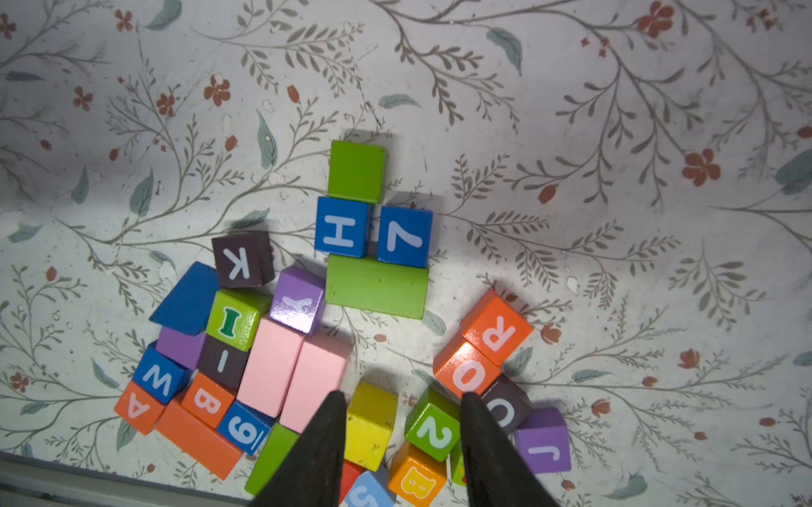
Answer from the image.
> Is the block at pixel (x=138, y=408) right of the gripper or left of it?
Left.
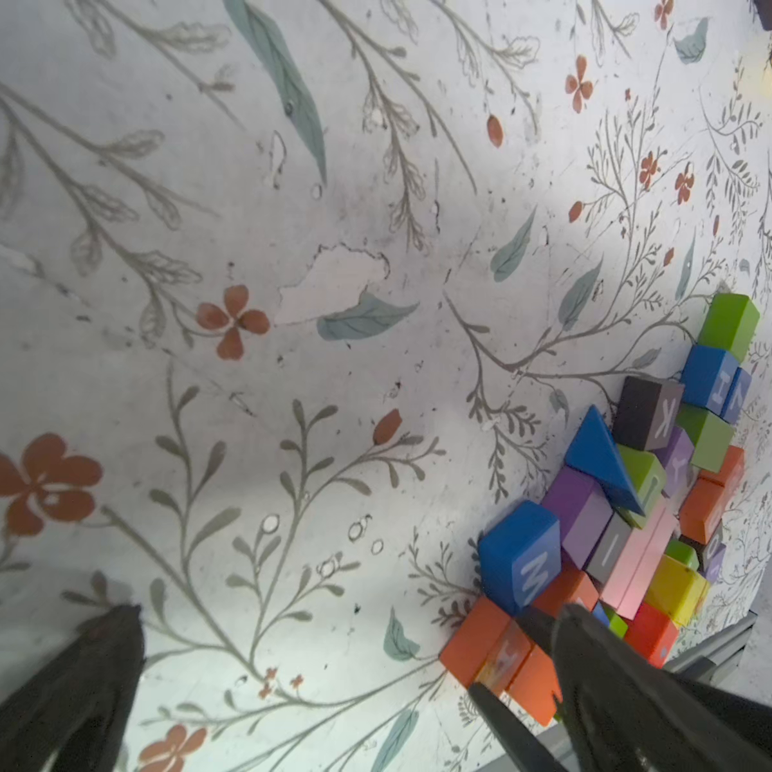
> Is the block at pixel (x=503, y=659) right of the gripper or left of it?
Right.
